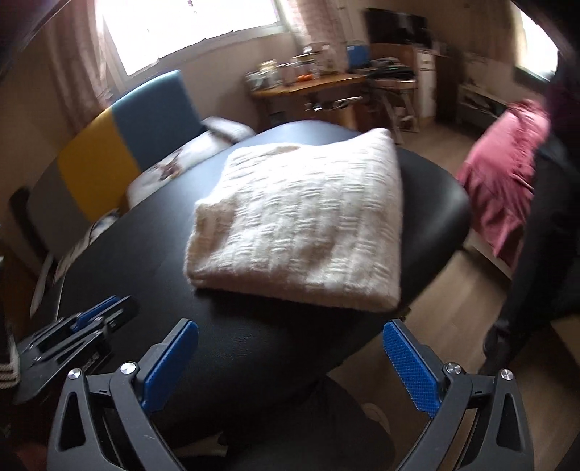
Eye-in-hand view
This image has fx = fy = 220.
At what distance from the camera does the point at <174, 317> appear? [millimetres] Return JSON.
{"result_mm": 263}
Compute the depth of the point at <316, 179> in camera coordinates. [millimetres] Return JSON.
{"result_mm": 226}
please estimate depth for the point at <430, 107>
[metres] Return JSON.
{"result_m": 1.330}
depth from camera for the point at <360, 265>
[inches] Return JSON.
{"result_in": 7.4}
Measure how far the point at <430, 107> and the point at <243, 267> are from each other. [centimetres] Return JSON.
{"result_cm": 213.1}
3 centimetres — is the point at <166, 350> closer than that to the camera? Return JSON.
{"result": false}
